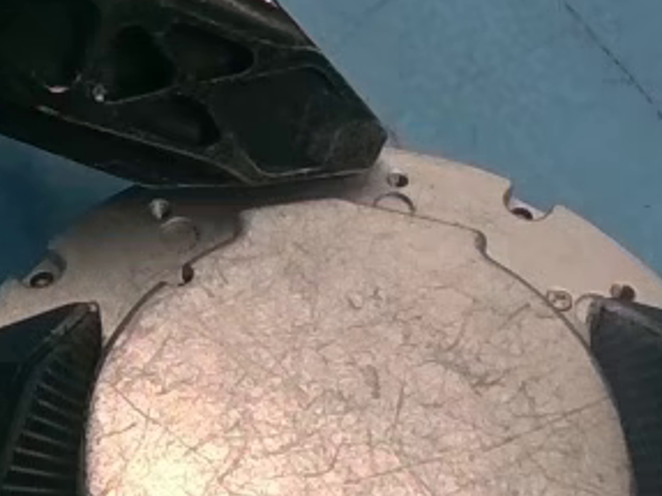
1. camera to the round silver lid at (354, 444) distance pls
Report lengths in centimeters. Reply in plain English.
I'd say 9.2cm.
